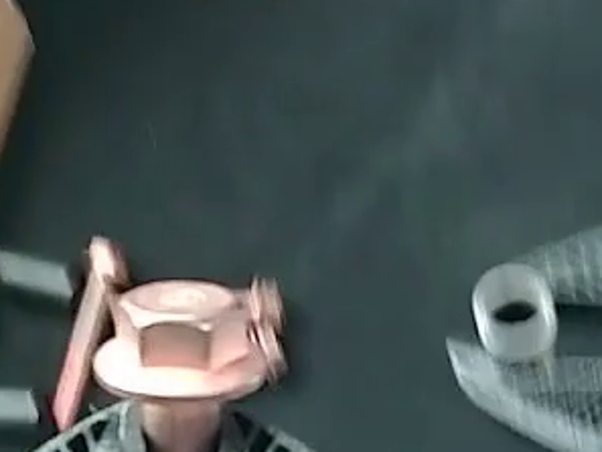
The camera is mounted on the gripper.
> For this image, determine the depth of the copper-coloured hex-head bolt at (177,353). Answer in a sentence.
The camera is separated from the copper-coloured hex-head bolt at (177,353) by 4.8 inches.
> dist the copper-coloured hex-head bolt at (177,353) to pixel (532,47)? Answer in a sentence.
As the crow flies, the copper-coloured hex-head bolt at (177,353) to pixel (532,47) is 14.0 inches.
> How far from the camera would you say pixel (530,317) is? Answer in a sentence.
Pixel (530,317) has a depth from the camera of 15.0 inches.
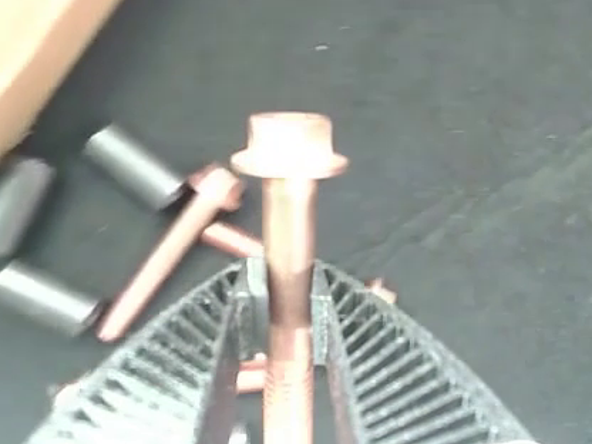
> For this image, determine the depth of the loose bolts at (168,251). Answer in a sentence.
The camera is separated from the loose bolts at (168,251) by 8.9 inches.
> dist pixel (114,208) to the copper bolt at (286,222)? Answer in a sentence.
As the crow flies, pixel (114,208) to the copper bolt at (286,222) is 4.8 inches.
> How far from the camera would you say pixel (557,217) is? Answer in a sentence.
Pixel (557,217) has a depth from the camera of 9.2 inches.
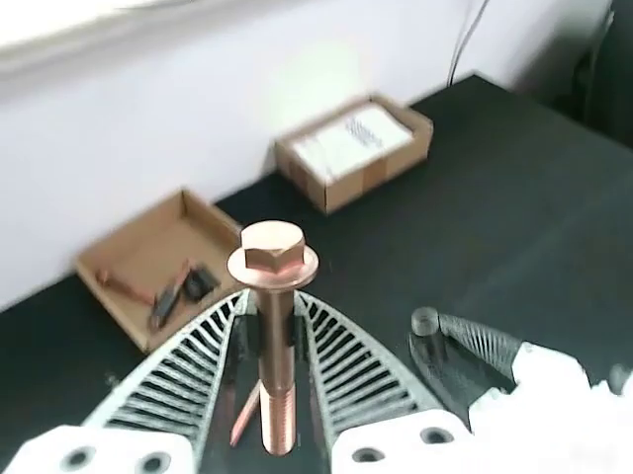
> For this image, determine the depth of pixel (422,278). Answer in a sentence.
The camera is separated from pixel (422,278) by 20.5 inches.
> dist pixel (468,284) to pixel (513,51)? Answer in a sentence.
As the crow flies, pixel (468,284) to pixel (513,51) is 21.9 inches.
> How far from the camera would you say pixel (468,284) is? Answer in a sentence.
Pixel (468,284) has a depth from the camera of 20.4 inches.
